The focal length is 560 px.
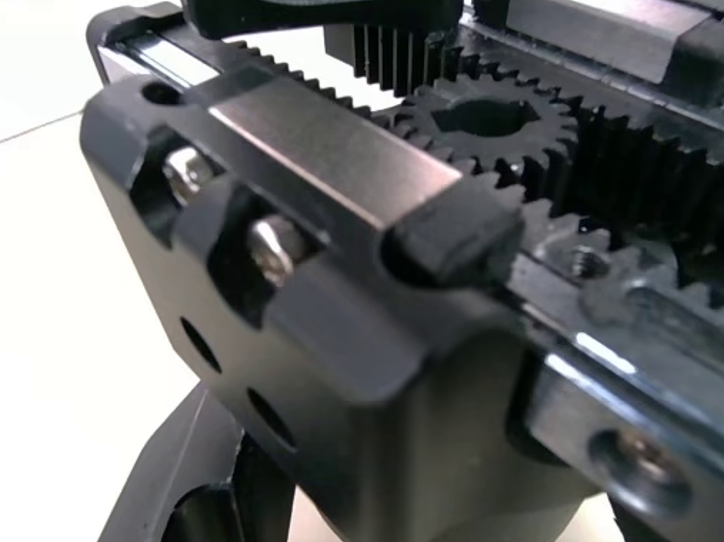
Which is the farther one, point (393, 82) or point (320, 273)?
point (393, 82)

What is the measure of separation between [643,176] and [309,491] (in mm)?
51

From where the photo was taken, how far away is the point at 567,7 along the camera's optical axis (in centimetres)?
6.7

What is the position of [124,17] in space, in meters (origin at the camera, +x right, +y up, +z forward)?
(-0.029, 0.031, 0.070)

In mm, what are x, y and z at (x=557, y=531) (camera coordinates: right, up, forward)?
(30, -40, 84)

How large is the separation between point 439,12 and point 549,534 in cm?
7.5

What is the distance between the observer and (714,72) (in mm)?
59

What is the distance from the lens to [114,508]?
6.2cm

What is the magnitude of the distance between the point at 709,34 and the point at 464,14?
0.031 m

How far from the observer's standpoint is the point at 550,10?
0.225ft

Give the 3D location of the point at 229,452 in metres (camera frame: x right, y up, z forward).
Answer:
(-0.015, -0.021, 0.065)

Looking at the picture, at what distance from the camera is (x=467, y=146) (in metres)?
0.060

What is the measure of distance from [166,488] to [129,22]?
0.055 meters

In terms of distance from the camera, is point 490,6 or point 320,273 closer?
point 320,273

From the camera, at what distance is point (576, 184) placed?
0.067 metres

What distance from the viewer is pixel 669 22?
62 mm

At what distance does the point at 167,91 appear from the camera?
0.062m

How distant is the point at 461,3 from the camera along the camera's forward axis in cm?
7.2
